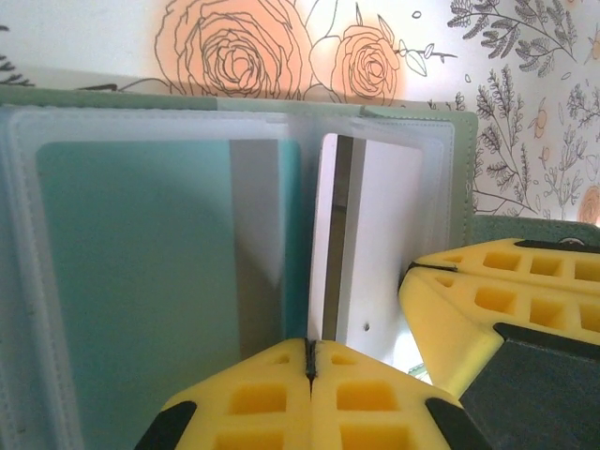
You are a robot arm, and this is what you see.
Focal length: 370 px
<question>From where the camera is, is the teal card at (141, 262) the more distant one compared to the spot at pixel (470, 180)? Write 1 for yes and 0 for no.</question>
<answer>0</answer>
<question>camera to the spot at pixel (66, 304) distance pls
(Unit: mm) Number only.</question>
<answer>65</answer>
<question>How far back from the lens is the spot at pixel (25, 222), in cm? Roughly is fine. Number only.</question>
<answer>6</answer>
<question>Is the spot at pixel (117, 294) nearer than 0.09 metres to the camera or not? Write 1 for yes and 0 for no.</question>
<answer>1</answer>
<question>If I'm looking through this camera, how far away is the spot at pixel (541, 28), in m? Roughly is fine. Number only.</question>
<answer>0.16</answer>
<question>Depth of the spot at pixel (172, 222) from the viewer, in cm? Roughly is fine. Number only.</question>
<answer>7</answer>
